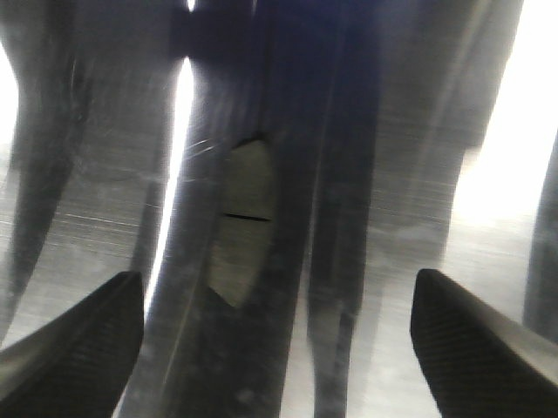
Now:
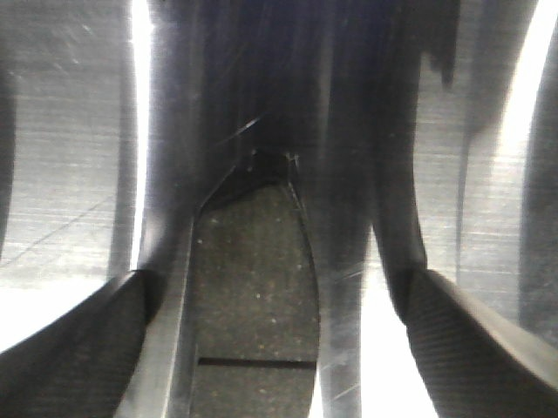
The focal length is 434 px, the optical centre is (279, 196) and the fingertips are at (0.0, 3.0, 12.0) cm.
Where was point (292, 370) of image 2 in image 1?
[262, 222]
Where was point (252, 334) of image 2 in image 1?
[246, 203]
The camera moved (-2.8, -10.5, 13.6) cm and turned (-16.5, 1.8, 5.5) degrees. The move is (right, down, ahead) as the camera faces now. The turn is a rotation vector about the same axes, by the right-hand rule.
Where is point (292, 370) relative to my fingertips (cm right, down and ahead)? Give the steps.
In image 1: (262, 222)
Lens distortion: small
Corrected for the turn = (262, 222) rotated by (16.5, -1.8, -5.5) degrees = (244, 98)
Disparity in y = 98 − 370 = -272 px
Pixels from centre = 98 − 196 = -98 px
Depth = (focal length × move down − pixels from centre × move ahead) ÷ disparity = (434 × (-10.5) − (-98) × 13.6) ÷ (-272) = (-4557 − (-1332.8)) ÷ (-272) = -3224.2 ÷ (-272) = 11.9 cm
Right of the camera = (x − centre x) × depth ÷ focal length = (292 − 279) × 11.9 ÷ 434 = 0.4 cm
Down from the camera = (y − centre y) × depth ÷ focal length = (370 − 196) × 11.9 ÷ 434 = 4.8 cm
Offset = (right, down, depth) − fingertips = (0.4, 4.8, 11.9) − (0.0, 3.0, 12.0) = (0.4, 1.8, -0.1) cm
Is that point where the fingertips would close? maybe
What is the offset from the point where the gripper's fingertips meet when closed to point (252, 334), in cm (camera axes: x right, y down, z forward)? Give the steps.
In image 1: (246, 203)
Lens distortion: small
Corrected for the turn = (246, 203) rotated by (16.5, -1.8, -5.5) degrees = (225, 79)
Disparity in y = 79 − 334 = -255 px
Pixels from centre = 79 − 196 = -117 px
Depth = (focal length × move down − pixels from centre × move ahead) ÷ disparity = (434 × (-10.5) − (-117) × 13.6) ÷ (-255) = (-4557 − (-1591.2)) ÷ (-255) = -2965.8 ÷ (-255) = 11.6 cm
Right of the camera = (x − centre x) × depth ÷ focal length = (252 − 279) × 11.6 ÷ 434 = -0.7 cm
Down from the camera = (y − centre y) × depth ÷ focal length = (334 − 196) × 11.6 ÷ 434 = 3.7 cm
Offset = (right, down, depth) − fingertips = (-0.7, 3.7, 11.6) − (0.0, 3.0, 12.0) = (-0.7, 0.7, -0.4) cm
Is that point where the fingertips would close? yes
